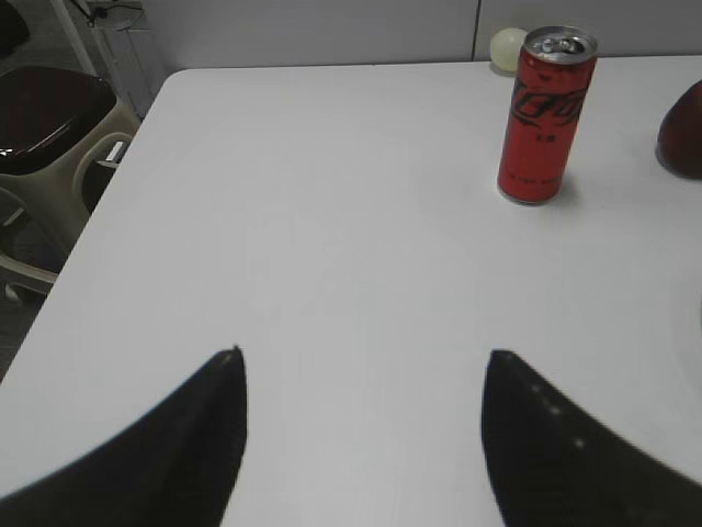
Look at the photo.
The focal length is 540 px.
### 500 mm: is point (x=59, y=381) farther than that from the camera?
nope

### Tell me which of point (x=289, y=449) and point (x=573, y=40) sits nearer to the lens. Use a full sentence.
Measured from the camera, the closer of point (x=289, y=449) and point (x=573, y=40) is point (x=289, y=449).

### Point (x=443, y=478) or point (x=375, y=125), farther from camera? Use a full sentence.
Out of point (x=443, y=478) and point (x=375, y=125), the one further from the camera is point (x=375, y=125).

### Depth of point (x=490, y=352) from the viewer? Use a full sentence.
Along the camera's viewing axis, point (x=490, y=352) is 387 mm out.

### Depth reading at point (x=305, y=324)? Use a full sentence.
Seen from the camera, point (x=305, y=324) lies at a depth of 412 mm.

